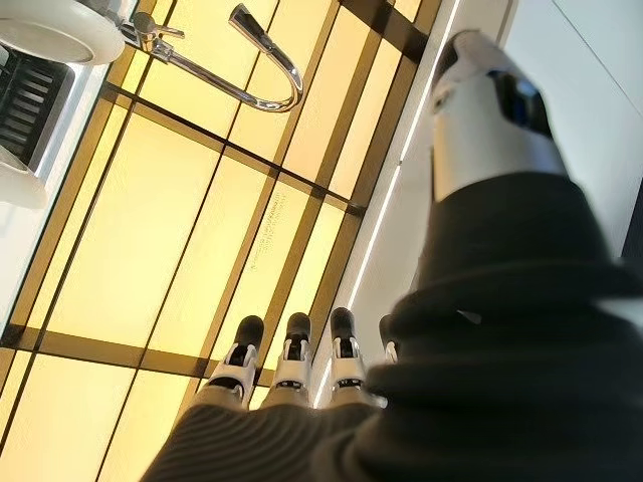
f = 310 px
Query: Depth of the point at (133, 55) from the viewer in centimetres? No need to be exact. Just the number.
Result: 68
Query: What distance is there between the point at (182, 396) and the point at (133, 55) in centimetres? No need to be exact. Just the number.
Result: 81
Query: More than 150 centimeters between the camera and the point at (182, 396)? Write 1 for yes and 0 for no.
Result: 0
